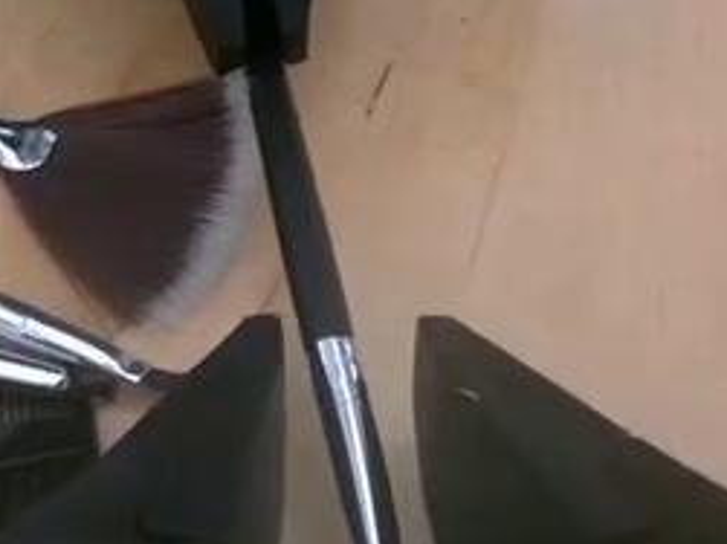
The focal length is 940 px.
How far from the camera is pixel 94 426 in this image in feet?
0.38

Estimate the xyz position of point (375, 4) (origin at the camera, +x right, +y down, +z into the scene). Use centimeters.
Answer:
(0.2, -4.9, 16.9)

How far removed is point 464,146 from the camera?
0.501 feet

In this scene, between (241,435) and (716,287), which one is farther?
(716,287)

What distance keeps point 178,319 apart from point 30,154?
0.121ft

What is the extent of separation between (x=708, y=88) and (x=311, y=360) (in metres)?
0.10

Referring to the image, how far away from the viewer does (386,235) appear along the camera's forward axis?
0.460ft

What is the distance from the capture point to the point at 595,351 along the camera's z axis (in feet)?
0.44

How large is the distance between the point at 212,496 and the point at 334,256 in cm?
7.4

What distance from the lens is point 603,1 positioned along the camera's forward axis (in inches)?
7.03

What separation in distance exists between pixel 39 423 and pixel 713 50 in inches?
5.28

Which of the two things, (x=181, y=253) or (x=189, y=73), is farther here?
(x=189, y=73)

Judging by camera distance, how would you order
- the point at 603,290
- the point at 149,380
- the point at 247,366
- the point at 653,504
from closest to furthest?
the point at 653,504 < the point at 247,366 < the point at 149,380 < the point at 603,290

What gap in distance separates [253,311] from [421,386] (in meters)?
0.03

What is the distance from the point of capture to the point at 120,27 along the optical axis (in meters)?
0.16

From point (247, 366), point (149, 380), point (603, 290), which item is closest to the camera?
point (247, 366)

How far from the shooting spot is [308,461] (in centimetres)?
11.7

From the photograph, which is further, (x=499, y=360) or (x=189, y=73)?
(x=189, y=73)

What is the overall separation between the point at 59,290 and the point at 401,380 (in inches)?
1.89

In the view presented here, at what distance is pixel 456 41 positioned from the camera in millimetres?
167

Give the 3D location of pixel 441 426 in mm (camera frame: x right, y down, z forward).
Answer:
(7, 15, 96)

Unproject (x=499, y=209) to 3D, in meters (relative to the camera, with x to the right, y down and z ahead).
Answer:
(0.020, -0.010, 0.147)

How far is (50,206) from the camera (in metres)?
0.13
